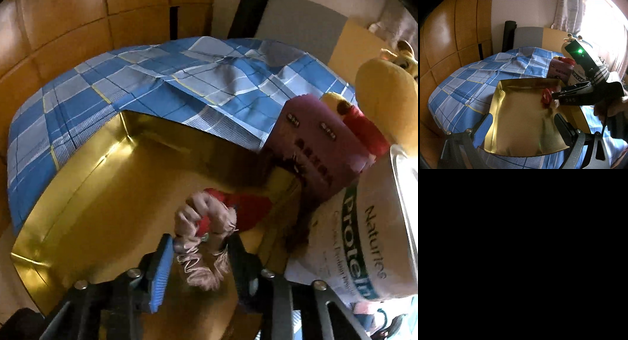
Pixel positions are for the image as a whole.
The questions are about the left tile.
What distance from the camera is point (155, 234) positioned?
0.20 meters

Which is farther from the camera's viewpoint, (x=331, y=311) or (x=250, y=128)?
(x=250, y=128)

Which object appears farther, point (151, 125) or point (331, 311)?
point (151, 125)

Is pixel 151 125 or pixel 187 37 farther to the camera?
pixel 187 37

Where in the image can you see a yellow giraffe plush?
(393, 107)

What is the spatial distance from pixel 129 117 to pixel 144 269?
0.24m

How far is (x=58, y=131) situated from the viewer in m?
0.29

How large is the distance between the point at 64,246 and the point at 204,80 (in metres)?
0.43

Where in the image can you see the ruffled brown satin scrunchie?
(201, 244)

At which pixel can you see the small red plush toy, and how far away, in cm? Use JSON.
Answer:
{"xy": [243, 208], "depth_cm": 18.6}

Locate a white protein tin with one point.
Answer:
[382,241]

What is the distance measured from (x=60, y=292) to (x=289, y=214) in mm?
299

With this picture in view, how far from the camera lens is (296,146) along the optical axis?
181 mm

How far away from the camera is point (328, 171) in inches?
6.13

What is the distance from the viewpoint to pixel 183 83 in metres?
0.38

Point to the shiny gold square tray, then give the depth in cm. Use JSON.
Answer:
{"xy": [80, 208], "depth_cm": 20.2}

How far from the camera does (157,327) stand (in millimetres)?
133

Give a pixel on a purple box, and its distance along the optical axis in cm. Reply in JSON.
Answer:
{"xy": [320, 140], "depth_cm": 15.6}

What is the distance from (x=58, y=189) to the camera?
18.2 cm

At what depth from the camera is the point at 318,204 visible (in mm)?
175

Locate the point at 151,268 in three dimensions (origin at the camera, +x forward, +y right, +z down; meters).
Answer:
(0.076, -0.028, 0.047)

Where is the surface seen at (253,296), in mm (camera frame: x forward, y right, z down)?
(67, 22, 58)

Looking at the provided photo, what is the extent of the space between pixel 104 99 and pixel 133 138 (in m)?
0.18
